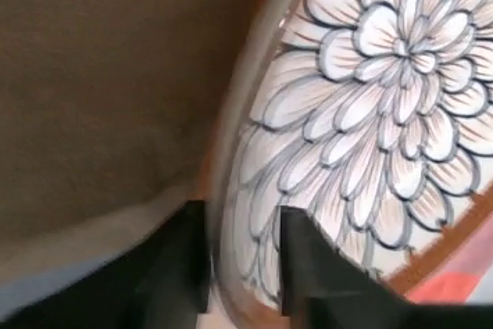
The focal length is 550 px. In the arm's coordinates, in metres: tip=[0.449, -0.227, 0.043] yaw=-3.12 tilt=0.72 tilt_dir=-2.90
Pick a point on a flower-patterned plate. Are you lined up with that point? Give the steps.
Flower-patterned plate: pixel (432, 53)
Spot straight below the gripper: (234, 207)
Error right in the image ≈ 0.097 m
Error up in the image ≈ 0.008 m
Image right, in the arm's axes = (cos(yaw), sin(yaw)) = (cos(-3.12), sin(-3.12)) = (-1.000, -0.022)
Image up, in the arm's axes = (-sin(yaw), cos(yaw)) = (0.022, -1.000)
Move = error right × image right + error up × image up = 0.097 × (-1.000, -0.022) + 0.008 × (0.022, -1.000) = (-0.097, -0.010) m
Goal = tip + move = (0.449, -0.227) + (-0.097, -0.010) = (0.352, -0.237) m
Length of the move = √((-0.097)² + (-0.010)²) = 0.098 m
Lined up (within 0.02 m)? 0.098 ≥ 0.02, so no
